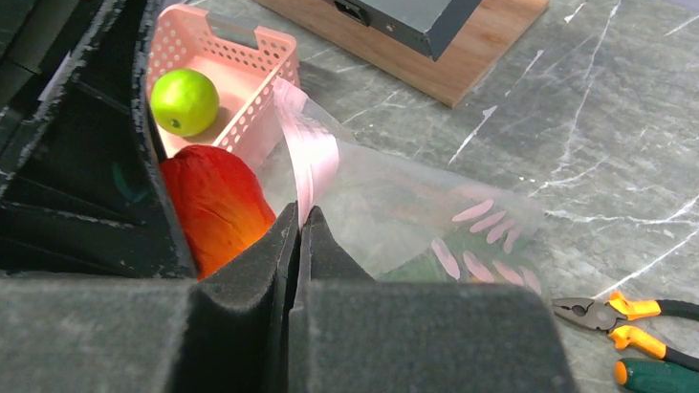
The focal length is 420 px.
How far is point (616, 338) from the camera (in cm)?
33.1
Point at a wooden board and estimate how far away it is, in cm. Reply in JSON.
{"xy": [445, 77], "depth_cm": 50.7}
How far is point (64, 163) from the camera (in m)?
0.125
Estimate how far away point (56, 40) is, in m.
0.113
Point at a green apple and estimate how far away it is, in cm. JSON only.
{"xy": [184, 94], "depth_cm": 46.9}
